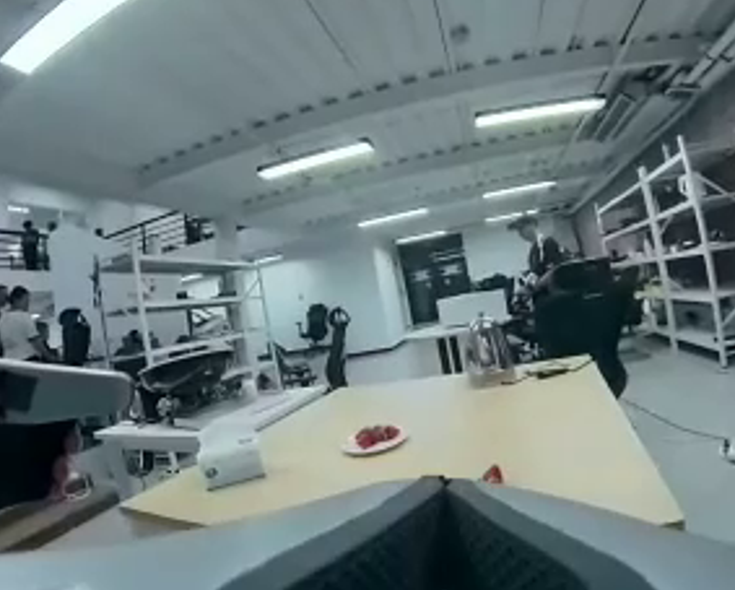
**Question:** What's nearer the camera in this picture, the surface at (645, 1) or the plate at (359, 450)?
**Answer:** the plate at (359, 450)

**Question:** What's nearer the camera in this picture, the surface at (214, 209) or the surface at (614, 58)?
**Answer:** the surface at (614, 58)

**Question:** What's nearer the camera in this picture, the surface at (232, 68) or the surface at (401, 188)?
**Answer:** the surface at (232, 68)

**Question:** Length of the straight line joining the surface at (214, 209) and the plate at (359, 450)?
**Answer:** around 15.7 feet

